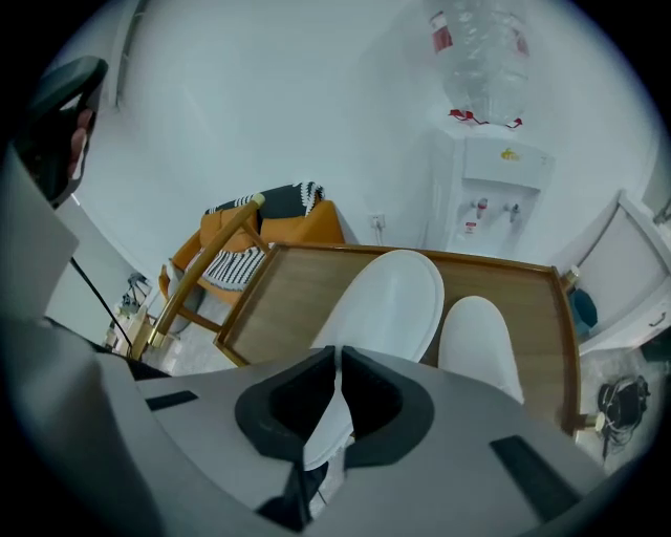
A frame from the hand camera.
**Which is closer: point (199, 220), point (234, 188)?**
Point (234, 188).

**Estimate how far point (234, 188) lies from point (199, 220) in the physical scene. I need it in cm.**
Approx. 118.0 cm.

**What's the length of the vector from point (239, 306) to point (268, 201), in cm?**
Approx. 84.9 cm.

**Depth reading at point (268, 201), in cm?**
Approx. 94.8 cm.

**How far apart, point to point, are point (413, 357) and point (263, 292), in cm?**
Approx. 32.5 cm.

